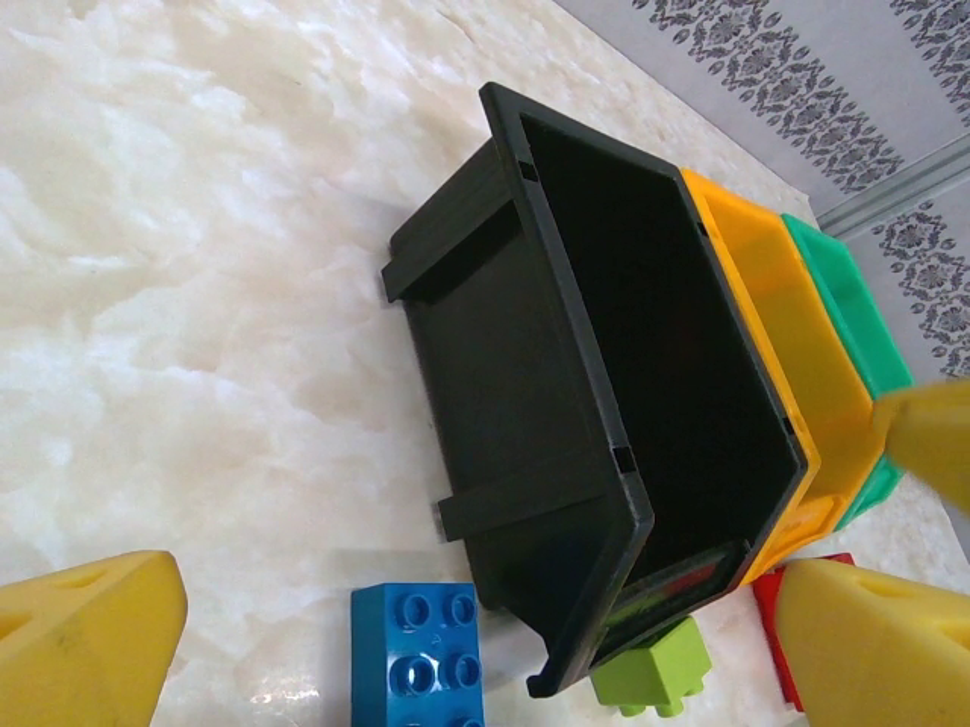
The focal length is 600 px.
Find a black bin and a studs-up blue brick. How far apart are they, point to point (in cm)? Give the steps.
Black bin: at (625, 458), depth ≈ 15.2 cm
Studs-up blue brick: at (416, 670), depth ≈ 15.7 cm
Gap across the image ≈ 7.9 cm
Depth gap = 15.7 − 15.2 = 0.5 cm
Straight-line distance = √(gap across the image² + depth gap²) = √(7.9² + 0.5²) = 7.9 cm
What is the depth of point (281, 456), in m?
0.18
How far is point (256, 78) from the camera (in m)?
0.23
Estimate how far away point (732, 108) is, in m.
0.60
